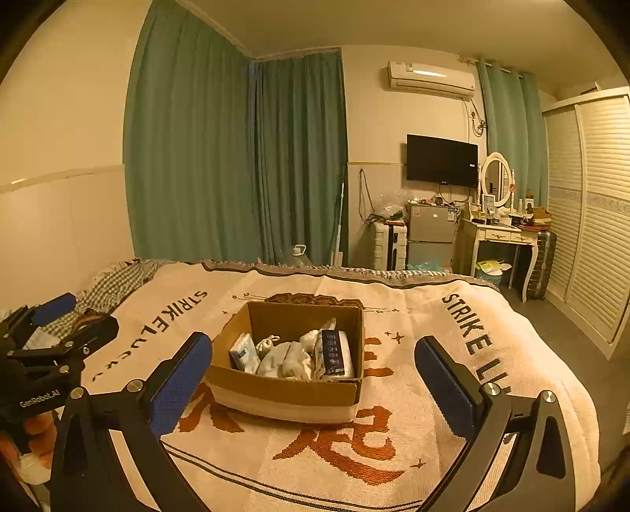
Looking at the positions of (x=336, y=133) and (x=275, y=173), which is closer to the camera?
(x=336, y=133)

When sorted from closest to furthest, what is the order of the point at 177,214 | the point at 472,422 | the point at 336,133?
the point at 472,422, the point at 177,214, the point at 336,133

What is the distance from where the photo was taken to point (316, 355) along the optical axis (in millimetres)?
357

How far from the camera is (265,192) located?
2326 mm

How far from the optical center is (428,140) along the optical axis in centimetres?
179.8

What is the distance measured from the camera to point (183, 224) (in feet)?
4.434

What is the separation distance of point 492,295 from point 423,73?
2112 millimetres

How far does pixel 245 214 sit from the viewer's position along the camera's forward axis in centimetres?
216.2

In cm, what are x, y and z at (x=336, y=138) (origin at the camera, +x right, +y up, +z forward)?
(21.2, 121.7, 210.8)

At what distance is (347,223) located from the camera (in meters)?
2.282

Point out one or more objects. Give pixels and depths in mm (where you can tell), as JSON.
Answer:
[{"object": "checked cloth", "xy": [118, 284], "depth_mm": 707}, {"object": "blanket", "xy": [414, 453], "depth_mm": 231}, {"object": "dark-printed pack", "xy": [335, 353], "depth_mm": 341}, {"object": "white pack", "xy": [244, 353], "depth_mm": 372}, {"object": "cardboard box", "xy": [289, 378]}]

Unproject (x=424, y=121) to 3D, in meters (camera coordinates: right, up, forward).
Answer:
(1.023, 1.327, 1.799)

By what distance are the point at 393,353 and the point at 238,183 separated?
1973 millimetres

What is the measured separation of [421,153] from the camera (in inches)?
73.29

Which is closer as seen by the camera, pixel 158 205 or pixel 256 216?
pixel 158 205

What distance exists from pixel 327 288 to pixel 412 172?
1.772 metres

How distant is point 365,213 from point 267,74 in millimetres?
1833

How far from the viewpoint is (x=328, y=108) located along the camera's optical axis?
200.4cm
